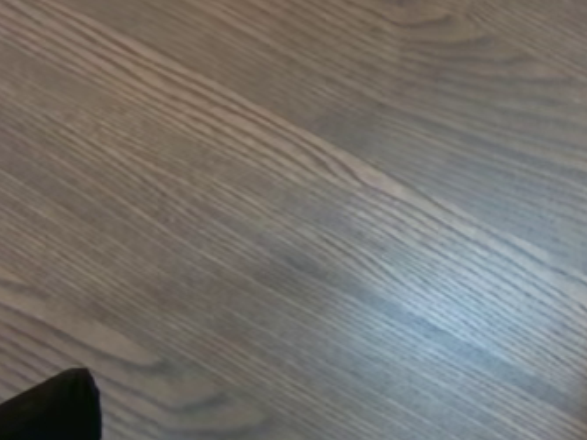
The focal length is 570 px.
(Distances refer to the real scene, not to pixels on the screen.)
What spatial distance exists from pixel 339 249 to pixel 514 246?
11.1 centimetres

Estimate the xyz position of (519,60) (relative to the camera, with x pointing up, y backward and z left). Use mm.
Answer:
(109, -367, -154)

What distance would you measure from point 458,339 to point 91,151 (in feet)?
0.831

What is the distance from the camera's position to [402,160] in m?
0.359

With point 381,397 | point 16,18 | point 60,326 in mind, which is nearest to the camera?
point 381,397

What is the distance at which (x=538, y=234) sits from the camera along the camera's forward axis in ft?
1.129

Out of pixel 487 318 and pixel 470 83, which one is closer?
pixel 487 318

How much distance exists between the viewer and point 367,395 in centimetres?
33.4

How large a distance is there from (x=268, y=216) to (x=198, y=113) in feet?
0.267

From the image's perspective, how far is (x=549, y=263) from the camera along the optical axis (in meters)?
0.340

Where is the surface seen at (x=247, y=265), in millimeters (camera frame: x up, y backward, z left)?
(-27, -354, 26)

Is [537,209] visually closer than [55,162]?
Yes

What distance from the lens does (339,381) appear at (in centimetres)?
33.7

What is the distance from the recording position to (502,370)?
1.086 feet

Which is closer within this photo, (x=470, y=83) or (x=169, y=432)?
(x=169, y=432)

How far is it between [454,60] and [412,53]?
29mm

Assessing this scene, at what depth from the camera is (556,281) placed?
33.8 centimetres

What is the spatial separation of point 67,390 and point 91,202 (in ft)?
0.952

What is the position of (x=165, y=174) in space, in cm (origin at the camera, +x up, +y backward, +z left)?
(2.9, -36.8, 7.7)

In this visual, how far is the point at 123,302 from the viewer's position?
1.166 feet

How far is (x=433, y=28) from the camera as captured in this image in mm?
376

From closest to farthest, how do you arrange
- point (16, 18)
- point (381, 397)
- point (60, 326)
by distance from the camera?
1. point (381, 397)
2. point (60, 326)
3. point (16, 18)
